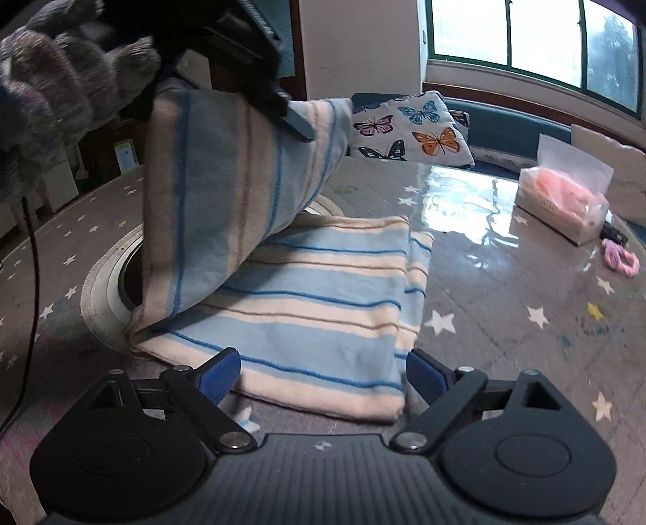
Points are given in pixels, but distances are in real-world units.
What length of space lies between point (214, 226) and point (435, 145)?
1.411 meters

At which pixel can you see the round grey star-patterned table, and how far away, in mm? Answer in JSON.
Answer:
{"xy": [525, 291], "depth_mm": 222}

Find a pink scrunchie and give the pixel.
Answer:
[620, 259]

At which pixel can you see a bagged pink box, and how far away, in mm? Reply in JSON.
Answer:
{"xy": [565, 202], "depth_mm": 274}

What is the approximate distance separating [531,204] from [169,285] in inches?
16.67

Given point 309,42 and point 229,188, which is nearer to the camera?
point 229,188

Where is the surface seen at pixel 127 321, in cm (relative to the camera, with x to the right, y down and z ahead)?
(-17.3, 3.7, 22.5)

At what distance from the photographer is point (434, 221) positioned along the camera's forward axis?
0.326 meters

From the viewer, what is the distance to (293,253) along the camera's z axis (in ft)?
0.864

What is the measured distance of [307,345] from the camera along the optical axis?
19.1 centimetres

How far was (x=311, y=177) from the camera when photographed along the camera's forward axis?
8.67 inches

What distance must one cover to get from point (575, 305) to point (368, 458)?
0.268 meters

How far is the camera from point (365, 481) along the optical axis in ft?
0.147

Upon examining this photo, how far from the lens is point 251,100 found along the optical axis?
0.513 feet

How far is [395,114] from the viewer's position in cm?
135.8

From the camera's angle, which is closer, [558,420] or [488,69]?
[558,420]

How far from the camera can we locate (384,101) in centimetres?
155.9

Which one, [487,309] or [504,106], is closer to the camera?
[487,309]

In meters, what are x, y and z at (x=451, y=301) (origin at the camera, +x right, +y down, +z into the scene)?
(0.102, 0.016, 0.223)

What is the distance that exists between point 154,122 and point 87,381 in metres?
0.197
